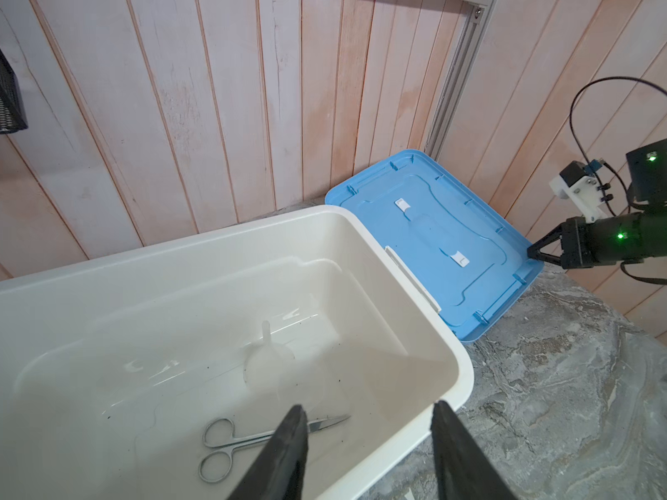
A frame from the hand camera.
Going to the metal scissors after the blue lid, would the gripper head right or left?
Left
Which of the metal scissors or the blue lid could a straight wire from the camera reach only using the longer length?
The blue lid
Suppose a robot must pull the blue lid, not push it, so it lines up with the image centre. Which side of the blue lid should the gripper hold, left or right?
Left
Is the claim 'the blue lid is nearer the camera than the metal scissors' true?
No
